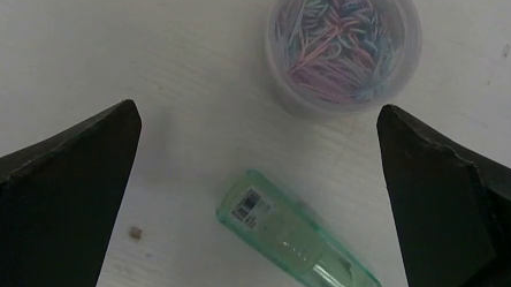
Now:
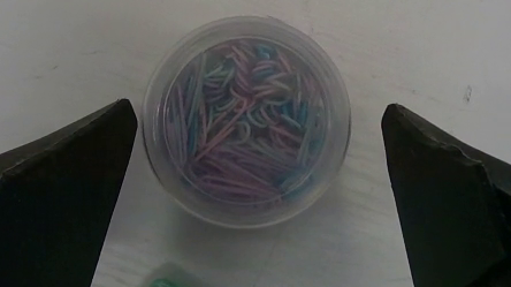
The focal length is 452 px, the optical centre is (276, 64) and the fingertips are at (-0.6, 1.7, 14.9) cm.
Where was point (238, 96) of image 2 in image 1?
[330, 25]
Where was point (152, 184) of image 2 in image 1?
[255, 86]
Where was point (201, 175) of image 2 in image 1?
[298, 82]
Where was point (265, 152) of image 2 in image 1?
[349, 67]
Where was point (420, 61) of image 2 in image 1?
[468, 20]
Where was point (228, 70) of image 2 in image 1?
[323, 5]
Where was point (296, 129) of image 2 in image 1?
[373, 53]
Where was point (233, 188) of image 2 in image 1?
[320, 94]
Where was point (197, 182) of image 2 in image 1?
[295, 86]
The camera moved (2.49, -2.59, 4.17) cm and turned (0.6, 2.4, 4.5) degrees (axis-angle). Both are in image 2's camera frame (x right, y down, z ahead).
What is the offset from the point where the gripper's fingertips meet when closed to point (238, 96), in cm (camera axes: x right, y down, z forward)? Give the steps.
Match in image 1: (330, 25)
Lens distortion: small
Corrected for the turn = (330, 25) rotated by (-0.6, -2.4, -4.5) degrees = (308, 27)
Parallax in x = 308 - 238 = 70 px
Pixels from centre = 308 - 276 = 32 px
Depth = (focal length * move right - pixels from centre * move ahead) / parallax = (452 * 2.49 - 32 * 4.17) / 70 = (1125.48 - 133.44) / 70 = 992.04 / 70 = 14.2 cm
Right of the camera = (x - centre x) * depth / focal length = (238 - 276) * 14.2 / 452 = -1.2 cm
Down from the camera = (y - centre y) * depth / focal length = (96 - 64) * 14.2 / 452 = 1.0 cm
From the fingertips = (right, down, depth) - fingertips = (-1.2, 1.0, 14.2) - (-0.6, 1.7, 14.9) = (-0.6, -0.7, -0.7) cm
If I closed now, would that point be between the fingertips? yes
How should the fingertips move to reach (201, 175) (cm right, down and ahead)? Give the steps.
Match in image 1: (298, 82)
Lens distortion: small
Corrected for the turn = (298, 82) rotated by (-0.6, -2.4, -4.5) degrees = (281, 86)
Parallax in y = 86 - 175 = -89 px
Pixels from centre = 86 - 64 = 22 px
Depth = (focal length * move down - pixels from centre * move ahead) / parallax = (452 * (-2.59) - 22 * 4.17) / (-89) = (-1170.68 - 91.74) / (-89) = -1262.42 / (-89) = 14.2 cm
Right of the camera = (x - centre x) * depth / focal length = (201 - 276) * 14.2 / 452 = -2.4 cm
Down from the camera = (y - centre y) * depth / focal length = (175 - 64) * 14.2 / 452 = 3.5 cm
From the fingertips = (right, down, depth) - fingertips = (-2.4, 3.5, 14.2) - (-0.6, 1.7, 14.9) = (-1.8, 1.8, -0.7) cm
If I closed now, would that point be between the fingertips? yes
